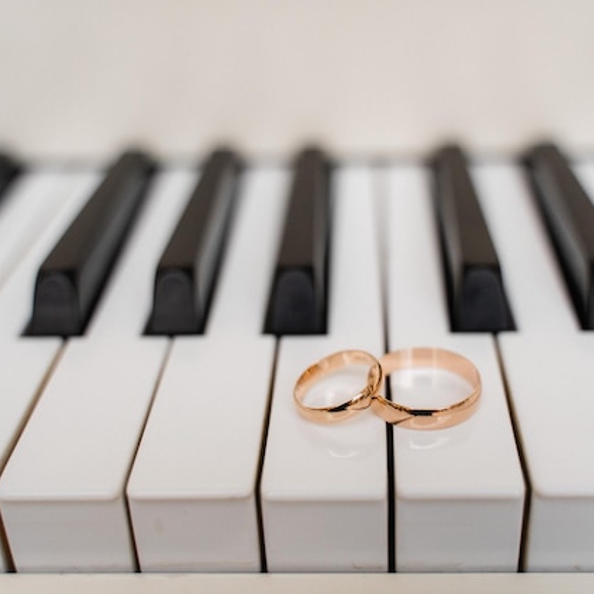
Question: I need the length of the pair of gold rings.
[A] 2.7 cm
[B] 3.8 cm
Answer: B

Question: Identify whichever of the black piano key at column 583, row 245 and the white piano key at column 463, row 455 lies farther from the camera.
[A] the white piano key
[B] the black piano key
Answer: B

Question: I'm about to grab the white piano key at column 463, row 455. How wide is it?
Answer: 2.3 cm

